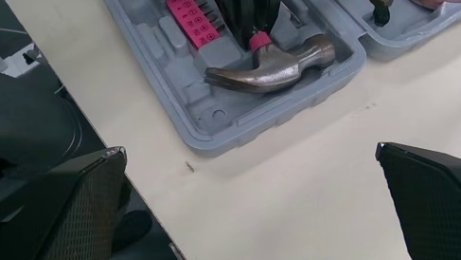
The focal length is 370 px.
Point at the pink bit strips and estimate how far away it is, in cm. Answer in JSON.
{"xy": [195, 15], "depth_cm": 24.4}
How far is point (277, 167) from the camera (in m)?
0.216
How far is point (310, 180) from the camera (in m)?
0.212
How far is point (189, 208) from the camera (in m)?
0.209
